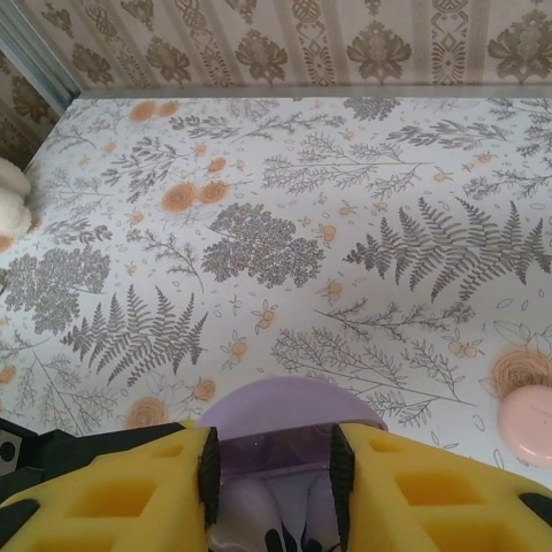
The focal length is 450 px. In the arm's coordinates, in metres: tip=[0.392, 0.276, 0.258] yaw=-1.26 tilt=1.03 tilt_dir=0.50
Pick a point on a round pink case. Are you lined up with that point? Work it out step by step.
Round pink case: pixel (544, 426)
Spot straight below the gripper: (278, 447)
Gap right in the picture ≈ 0.102 m
Gap up in the picture ≈ 0.045 m
Picture right, in the arm's axes = (cos(yaw), sin(yaw)) = (cos(-1.26), sin(-1.26)) = (0.306, -0.952)
Picture up, in the arm's axes = (-sin(yaw), cos(yaw)) = (0.952, 0.306)
Move = gap right · picture right + gap up · picture up = 0.102 · (0.306, -0.952) + 0.045 · (0.952, 0.306) = (0.074, -0.083) m
New position = tip + move = (0.392, 0.276) + (0.074, -0.083) = (0.466, 0.193) m
Distance to move = √(0.074² + (-0.083)²) = 0.111 m
Lined up (within 0.02 m)? 0.111 ≥ 0.02, so no
